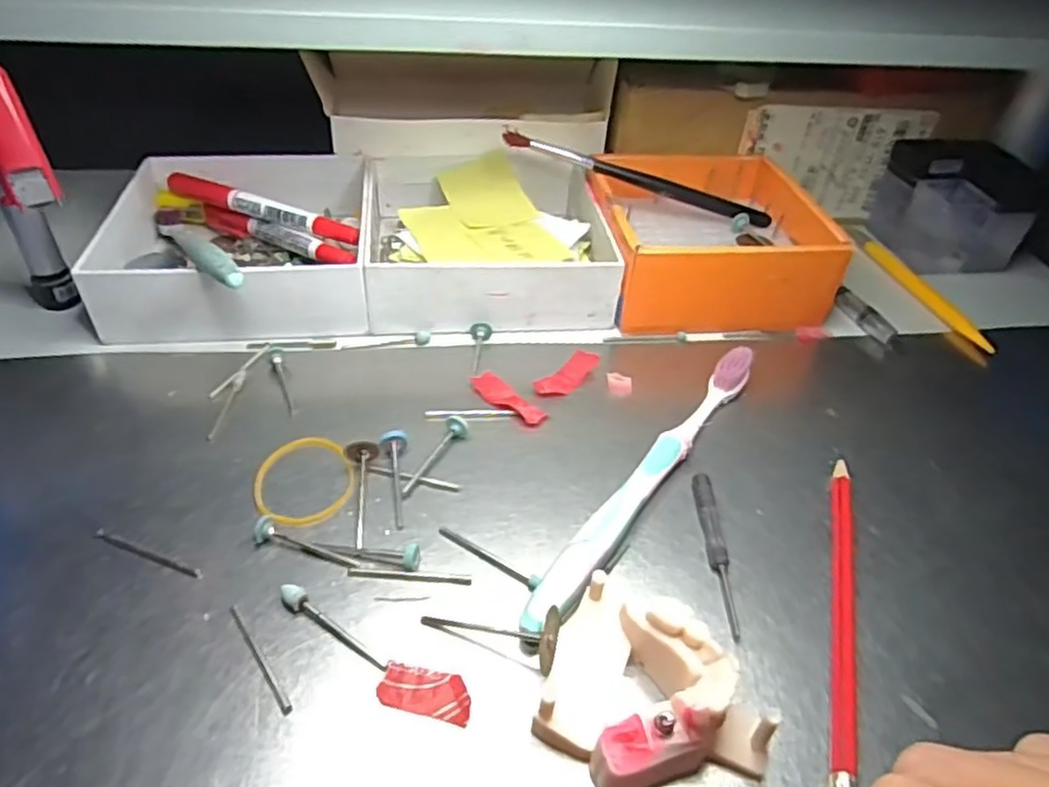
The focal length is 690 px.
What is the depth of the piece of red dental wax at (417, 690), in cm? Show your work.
Edge pixels: (378, 682), (470, 708)
Physical span: about 3.0 cm
Apparent span = sqrt((470 - 378)^2 + (708 - 682)^2) = 96 px
Depth = focal length * physical span / apparent span = 690 * 3.0 / 96 = 21.6 cm
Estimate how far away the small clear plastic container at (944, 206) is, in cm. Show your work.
Edge pixels: (869, 206), (1042, 206)
Physical span: about 11.2 cm
Apparent span = 1042 - 869 = 173 px
Depth = focal length * physical span / apparent span = 690 * 11.2 / 173 = 44.7 cm
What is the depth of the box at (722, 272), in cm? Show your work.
Edge pixels: (616, 243), (853, 245)
Physical span: about 13.9 cm
Apparent span = sqrt((853 - 616)^2 + (245 - 243)^2) = 237 px
Depth = focal length * physical span / apparent span = 690 * 13.9 / 237 = 40.5 cm
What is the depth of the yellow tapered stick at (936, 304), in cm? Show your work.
Edge pixels: (863, 243), (994, 353)
Physical span: about 10.2 cm
Apparent span = sqrt((994 - 863)^2 + (353 - 243)^2) = 171 px
Depth = focal length * physical span / apparent span = 690 * 10.2 / 171 = 41.2 cm
